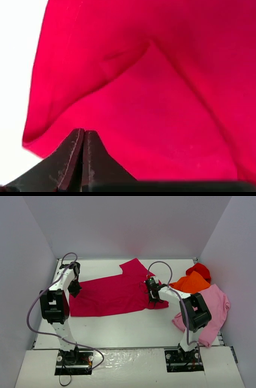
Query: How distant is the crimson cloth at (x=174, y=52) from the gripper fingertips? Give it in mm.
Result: roughly 85 mm
